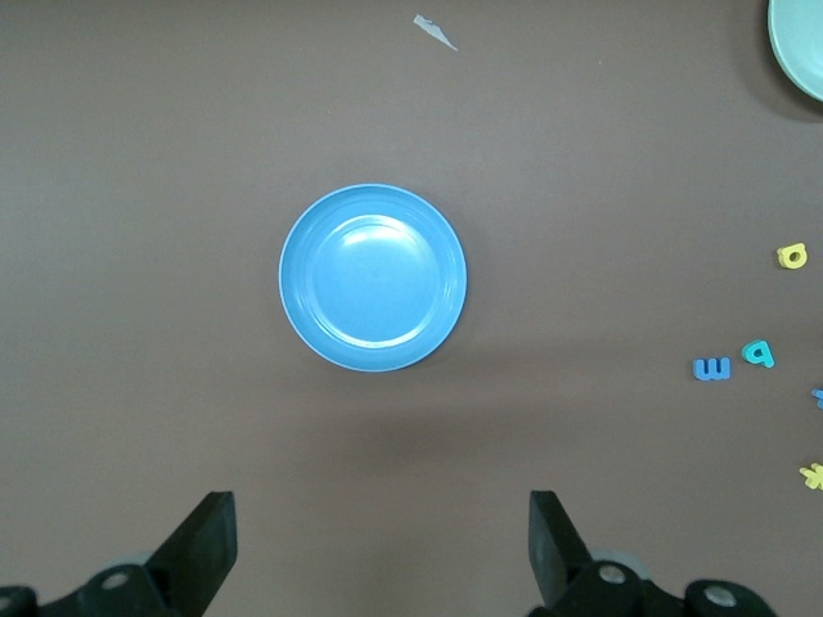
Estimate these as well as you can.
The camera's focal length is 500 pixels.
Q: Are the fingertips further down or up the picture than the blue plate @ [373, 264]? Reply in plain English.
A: In the picture, the fingertips appear further down.
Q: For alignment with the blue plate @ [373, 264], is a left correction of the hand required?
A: Yes.
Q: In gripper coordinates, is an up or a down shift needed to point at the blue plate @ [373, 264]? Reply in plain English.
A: In the gripper's frame, pointing straight at the blue plate @ [373, 264] requires the gripper to move up.
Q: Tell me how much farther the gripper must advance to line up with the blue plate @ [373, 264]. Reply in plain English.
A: The blue plate @ [373, 264] lies ahead of the gripper tips, along the gripper axis, by 38.3cm.
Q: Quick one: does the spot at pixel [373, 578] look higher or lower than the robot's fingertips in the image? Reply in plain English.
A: The spot at pixel [373, 578] is lower in the image.
